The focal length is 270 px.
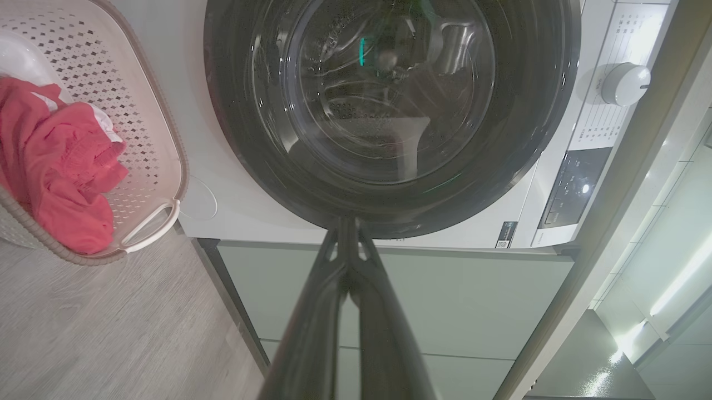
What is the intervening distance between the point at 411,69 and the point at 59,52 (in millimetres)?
512

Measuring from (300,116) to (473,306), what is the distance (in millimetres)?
601

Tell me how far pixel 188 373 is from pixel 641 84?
108.8 cm

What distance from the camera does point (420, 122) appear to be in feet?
1.467

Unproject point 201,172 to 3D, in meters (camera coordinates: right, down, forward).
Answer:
(-0.304, -0.077, 0.532)

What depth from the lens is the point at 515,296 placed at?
25.16 inches

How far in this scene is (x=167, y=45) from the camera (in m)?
0.406

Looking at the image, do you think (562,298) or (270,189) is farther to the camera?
(562,298)

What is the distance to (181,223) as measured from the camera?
2.043 ft

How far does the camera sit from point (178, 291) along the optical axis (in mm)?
665

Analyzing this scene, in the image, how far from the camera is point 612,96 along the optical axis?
0.375 meters

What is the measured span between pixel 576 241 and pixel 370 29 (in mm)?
576

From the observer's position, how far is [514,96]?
0.364 meters

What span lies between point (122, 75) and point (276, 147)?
0.805 feet

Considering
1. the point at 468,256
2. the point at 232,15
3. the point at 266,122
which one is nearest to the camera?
the point at 232,15

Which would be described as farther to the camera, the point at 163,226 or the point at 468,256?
the point at 468,256

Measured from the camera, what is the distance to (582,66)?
0.367m

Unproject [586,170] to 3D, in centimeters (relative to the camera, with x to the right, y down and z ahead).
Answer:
(39.6, -7.1, 45.4)

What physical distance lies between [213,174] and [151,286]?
0.977 ft

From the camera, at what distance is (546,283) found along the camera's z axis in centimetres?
60.4

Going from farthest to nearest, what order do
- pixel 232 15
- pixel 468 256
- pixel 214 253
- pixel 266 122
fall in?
pixel 214 253 > pixel 468 256 > pixel 266 122 > pixel 232 15

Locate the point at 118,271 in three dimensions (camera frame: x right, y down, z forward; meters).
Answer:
(-0.456, 0.117, 0.507)

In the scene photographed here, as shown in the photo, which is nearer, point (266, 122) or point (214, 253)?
point (266, 122)
